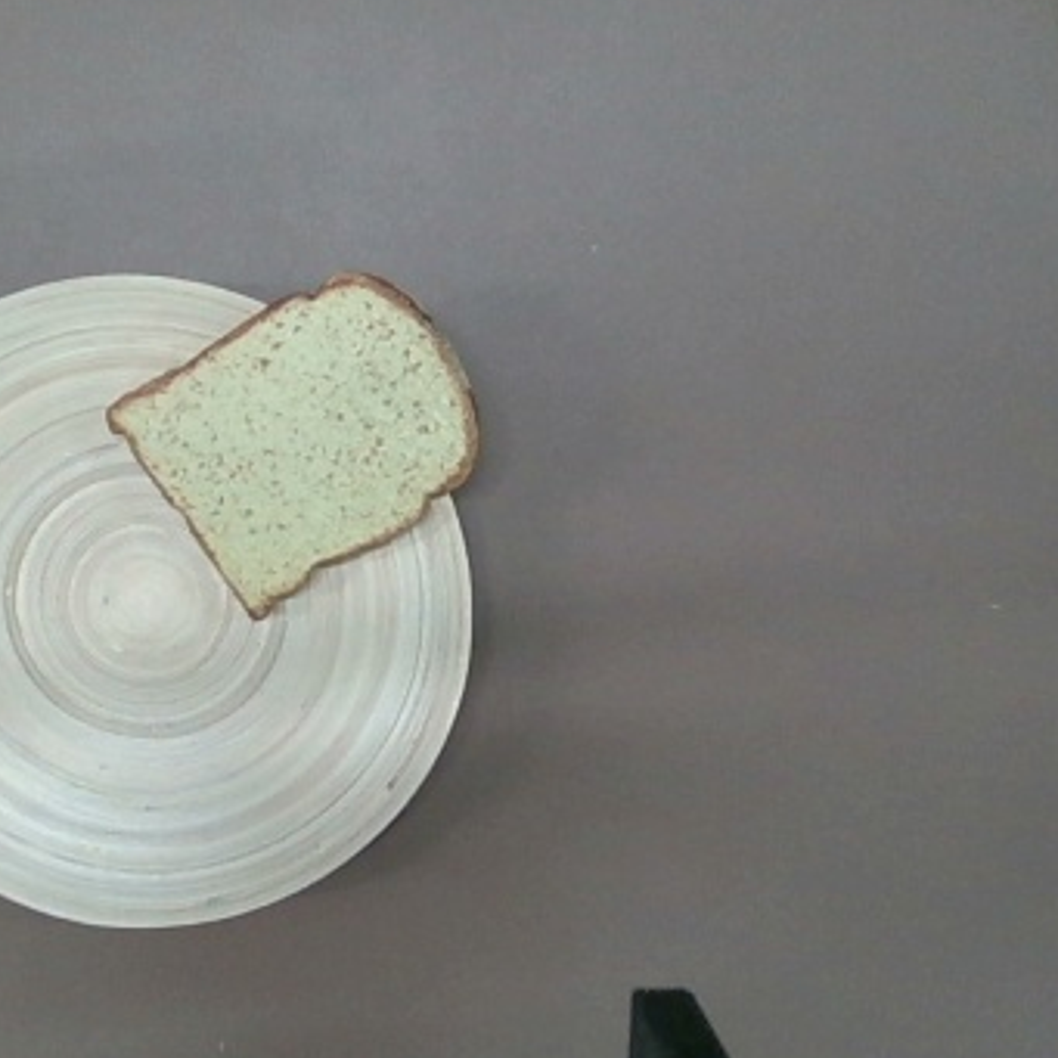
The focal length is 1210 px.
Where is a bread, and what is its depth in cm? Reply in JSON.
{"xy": [318, 429], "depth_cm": 50.7}
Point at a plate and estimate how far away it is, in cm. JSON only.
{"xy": [54, 693], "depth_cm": 57.4}
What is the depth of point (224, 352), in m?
0.504
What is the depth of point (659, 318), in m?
0.549
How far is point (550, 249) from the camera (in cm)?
54.5
